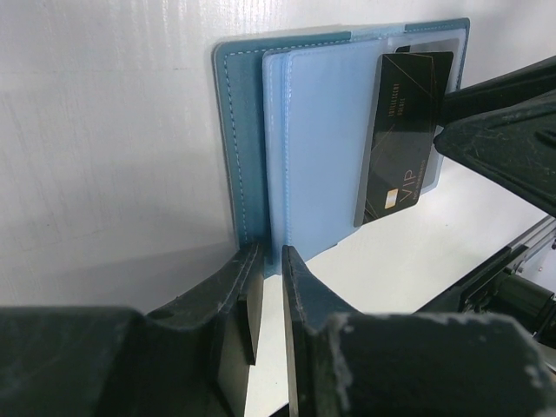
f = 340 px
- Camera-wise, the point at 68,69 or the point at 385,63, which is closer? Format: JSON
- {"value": "point at 68,69"}
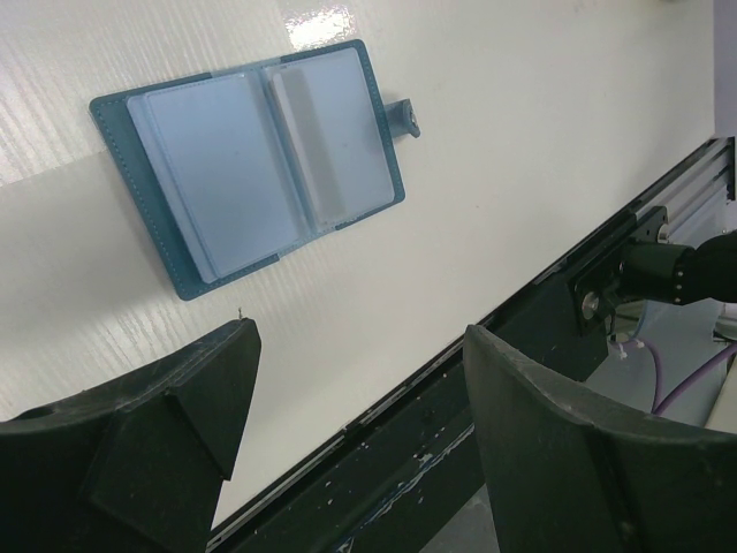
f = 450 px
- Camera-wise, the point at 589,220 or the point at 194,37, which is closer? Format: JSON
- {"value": "point at 194,37"}
